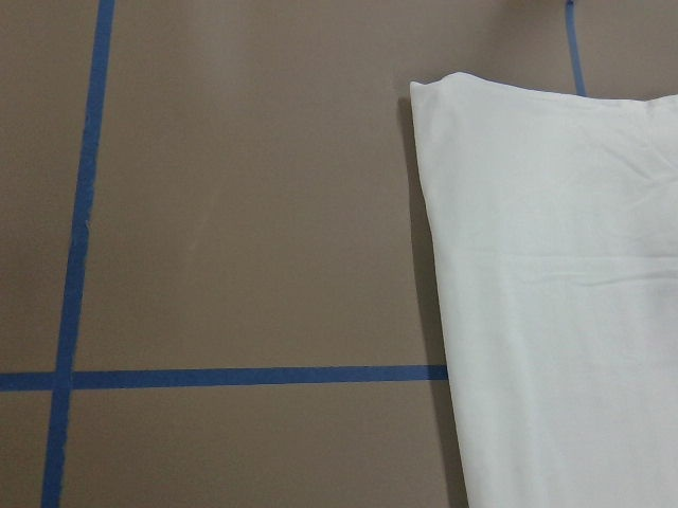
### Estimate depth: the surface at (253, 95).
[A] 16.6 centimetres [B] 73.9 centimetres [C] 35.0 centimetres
[C] 35.0 centimetres

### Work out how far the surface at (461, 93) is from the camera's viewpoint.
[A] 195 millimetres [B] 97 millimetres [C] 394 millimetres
[C] 394 millimetres

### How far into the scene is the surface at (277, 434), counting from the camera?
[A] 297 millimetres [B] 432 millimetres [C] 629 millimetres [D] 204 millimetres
[A] 297 millimetres

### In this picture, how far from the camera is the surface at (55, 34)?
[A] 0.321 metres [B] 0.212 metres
[A] 0.321 metres

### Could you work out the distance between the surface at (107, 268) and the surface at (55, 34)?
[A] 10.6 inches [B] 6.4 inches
[B] 6.4 inches

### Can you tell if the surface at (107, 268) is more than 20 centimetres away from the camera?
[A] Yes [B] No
[A] Yes

